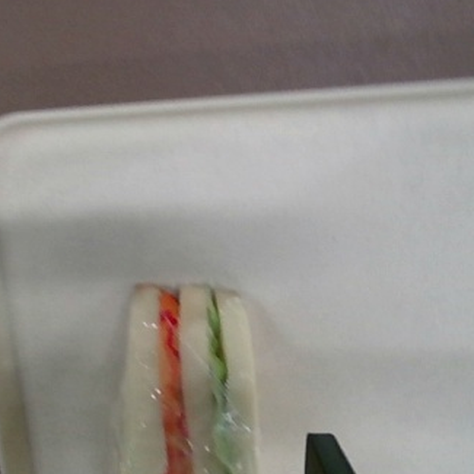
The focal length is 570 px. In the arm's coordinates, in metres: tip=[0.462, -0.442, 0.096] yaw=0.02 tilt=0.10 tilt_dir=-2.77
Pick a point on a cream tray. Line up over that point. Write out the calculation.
Cream tray: at (445, 267)
Where the gripper would land: (167, 366)
Error right in the picture ≈ 0.113 m
Error up in the picture ≈ 0.033 m
Picture right, in the arm's axes = (cos(yaw), sin(yaw)) = (cos(0.02), sin(0.02)) = (1.000, 0.020)
Picture up, in the arm's axes = (-sin(yaw), cos(yaw)) = (-0.020, 1.000)
Move = error right × picture right + error up × picture up = 0.113 × (1.000, 0.020) + 0.033 × (-0.020, 1.000) = (0.112, 0.035) m
Goal = tip + move = (0.462, -0.442) + (0.112, 0.035) = (0.574, -0.407) m
Length of the move = √(0.112² + 0.035²) = 0.117 m
Lined up to begin with (within 0.02 m)? 0.117 ≥ 0.02, so no
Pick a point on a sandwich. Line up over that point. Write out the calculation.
Sandwich: at (190, 457)
Where the gripper would land: (167, 366)
Error right in the picture ≈ 0.010 m
Error up in the picture ≈ -0.030 m
Picture right, in the arm's axes = (cos(yaw), sin(yaw)) = (cos(0.02), sin(0.02)) = (1.000, 0.020)
Picture up, in the arm's axes = (-sin(yaw), cos(yaw)) = (-0.020, 1.000)
Move = error right × picture right + error up × picture up = 0.010 × (1.000, 0.020) + (-0.030) × (-0.020, 1.000) = (0.011, -0.030) m
Goal = tip + move = (0.462, -0.442) + (0.011, -0.030) = (0.473, -0.472) m
Length of the move = √(0.011² + (-0.030)²) = 0.032 m
Lined up to begin with (within 0.02 m)? 0.032 ≥ 0.02, so no
